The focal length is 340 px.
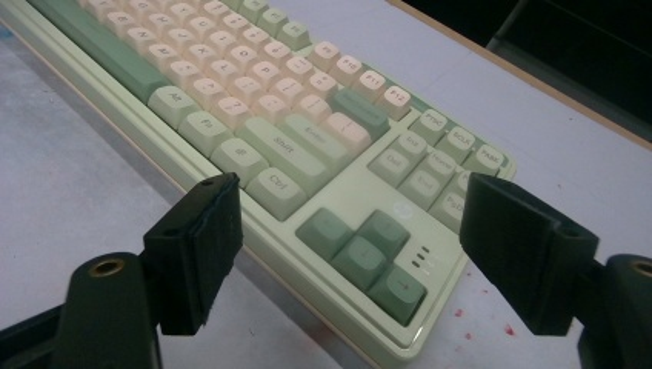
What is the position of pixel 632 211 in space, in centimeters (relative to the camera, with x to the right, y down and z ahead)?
(25.0, 2.2, 27.0)

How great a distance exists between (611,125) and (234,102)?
445mm

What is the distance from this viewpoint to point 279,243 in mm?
139

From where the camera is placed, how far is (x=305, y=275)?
0.13 metres

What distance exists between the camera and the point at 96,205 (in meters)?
0.15

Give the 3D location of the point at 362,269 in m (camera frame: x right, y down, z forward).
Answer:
(0.014, 0.033, 0.131)

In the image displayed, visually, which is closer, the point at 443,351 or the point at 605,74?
the point at 443,351

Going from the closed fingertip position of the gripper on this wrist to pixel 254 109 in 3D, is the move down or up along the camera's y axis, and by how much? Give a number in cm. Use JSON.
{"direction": "up", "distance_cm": 4.6}

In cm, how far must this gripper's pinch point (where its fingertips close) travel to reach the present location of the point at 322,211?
3.5

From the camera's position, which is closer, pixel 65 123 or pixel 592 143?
pixel 65 123

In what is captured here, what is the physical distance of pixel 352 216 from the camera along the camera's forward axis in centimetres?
15.5

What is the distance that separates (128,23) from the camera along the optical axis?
19.2 centimetres

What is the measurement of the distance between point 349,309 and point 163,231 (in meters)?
0.08

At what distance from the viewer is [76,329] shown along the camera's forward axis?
0.165 ft

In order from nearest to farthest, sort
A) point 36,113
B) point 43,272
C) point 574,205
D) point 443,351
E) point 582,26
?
point 43,272, point 443,351, point 36,113, point 574,205, point 582,26

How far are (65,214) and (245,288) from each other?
0.08 meters

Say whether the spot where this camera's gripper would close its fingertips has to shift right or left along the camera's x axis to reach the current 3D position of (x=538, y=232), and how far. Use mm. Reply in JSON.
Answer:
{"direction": "right", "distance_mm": 38}

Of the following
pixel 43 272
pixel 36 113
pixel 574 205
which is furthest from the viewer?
pixel 574 205

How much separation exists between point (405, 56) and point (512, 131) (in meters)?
0.13

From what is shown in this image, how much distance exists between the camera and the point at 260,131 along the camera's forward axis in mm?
164

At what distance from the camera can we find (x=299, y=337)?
0.14 meters

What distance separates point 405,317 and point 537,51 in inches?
64.48

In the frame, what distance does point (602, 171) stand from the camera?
0.978ft

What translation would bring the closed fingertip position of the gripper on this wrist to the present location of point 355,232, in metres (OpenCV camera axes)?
(0.005, 0.015, 0.036)

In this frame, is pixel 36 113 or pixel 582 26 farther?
pixel 582 26

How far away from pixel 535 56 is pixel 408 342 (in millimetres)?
1645

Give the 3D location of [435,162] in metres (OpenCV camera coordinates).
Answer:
(0.059, -0.012, 0.178)
